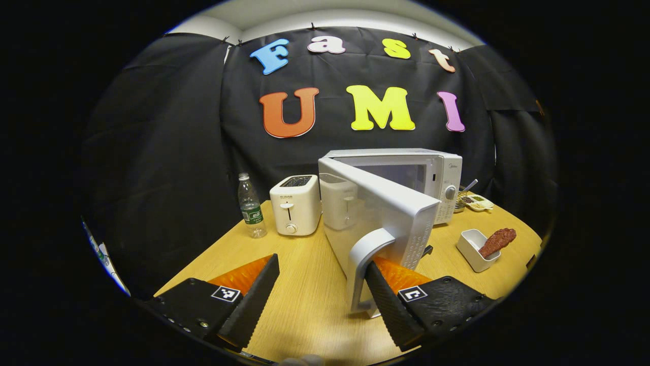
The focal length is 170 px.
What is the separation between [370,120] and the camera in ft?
2.367

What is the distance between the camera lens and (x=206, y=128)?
1.947 feet

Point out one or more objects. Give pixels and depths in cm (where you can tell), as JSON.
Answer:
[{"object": "food", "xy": [497, 240]}, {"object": "water bottle", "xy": [251, 206]}, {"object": "white microwave", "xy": [436, 173], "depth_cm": 37.0}, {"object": "wooden table", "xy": [304, 284], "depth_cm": 26.0}, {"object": "white toaster", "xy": [295, 205], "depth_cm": 41.0}]

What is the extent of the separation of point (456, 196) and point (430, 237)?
0.153 m

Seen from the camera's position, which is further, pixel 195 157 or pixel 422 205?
pixel 195 157

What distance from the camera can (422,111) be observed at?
0.681 m

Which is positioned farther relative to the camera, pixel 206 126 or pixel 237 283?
pixel 206 126

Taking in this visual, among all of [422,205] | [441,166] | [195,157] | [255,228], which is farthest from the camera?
[195,157]

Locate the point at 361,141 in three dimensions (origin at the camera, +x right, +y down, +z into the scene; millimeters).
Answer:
(186, -243, 746)

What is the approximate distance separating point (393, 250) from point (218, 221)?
2.716ft

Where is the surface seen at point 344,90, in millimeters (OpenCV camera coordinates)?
(107, -540, 686)

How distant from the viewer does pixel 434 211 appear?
0.104 metres

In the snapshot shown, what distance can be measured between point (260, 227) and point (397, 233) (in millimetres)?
414

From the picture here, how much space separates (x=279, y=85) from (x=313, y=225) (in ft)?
2.547

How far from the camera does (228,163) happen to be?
0.738m

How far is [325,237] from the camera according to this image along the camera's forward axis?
0.433 meters

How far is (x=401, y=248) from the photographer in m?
0.111

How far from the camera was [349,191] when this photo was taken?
21.1cm
